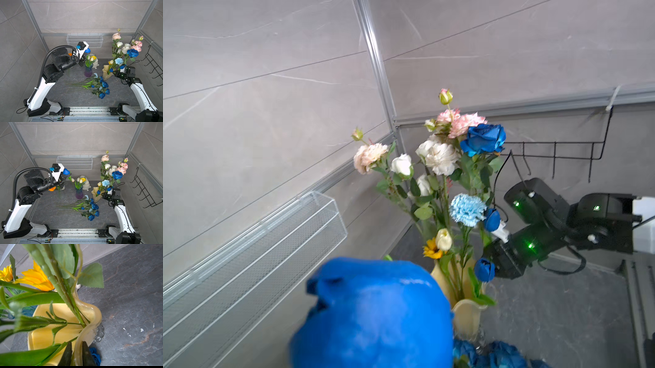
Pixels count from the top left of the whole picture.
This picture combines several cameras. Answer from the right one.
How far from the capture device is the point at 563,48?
20.00 inches

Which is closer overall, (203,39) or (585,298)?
(203,39)

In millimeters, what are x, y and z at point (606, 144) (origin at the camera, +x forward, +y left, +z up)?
(565, -494, 95)

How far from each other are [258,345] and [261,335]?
0.024 metres

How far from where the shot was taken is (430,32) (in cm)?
63.4

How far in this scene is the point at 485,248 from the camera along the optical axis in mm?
477

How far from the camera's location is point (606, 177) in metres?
0.602

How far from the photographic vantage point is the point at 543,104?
567mm

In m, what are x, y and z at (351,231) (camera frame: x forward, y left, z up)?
(0.774, 0.220, -0.168)

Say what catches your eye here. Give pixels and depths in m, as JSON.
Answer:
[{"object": "yellow vase", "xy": [466, 315], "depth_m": 0.474}, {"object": "blue rose", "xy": [484, 138], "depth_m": 0.375}]

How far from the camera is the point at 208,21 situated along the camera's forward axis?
38.6 cm

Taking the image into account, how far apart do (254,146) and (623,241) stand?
73.2 centimetres

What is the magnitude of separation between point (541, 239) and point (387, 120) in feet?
2.170

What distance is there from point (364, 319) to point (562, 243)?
412mm

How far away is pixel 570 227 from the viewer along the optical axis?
0.365 metres

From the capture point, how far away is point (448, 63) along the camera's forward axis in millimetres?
652

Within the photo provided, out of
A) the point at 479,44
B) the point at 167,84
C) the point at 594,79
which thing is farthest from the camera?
the point at 479,44

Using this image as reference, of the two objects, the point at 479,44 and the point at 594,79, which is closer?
the point at 594,79
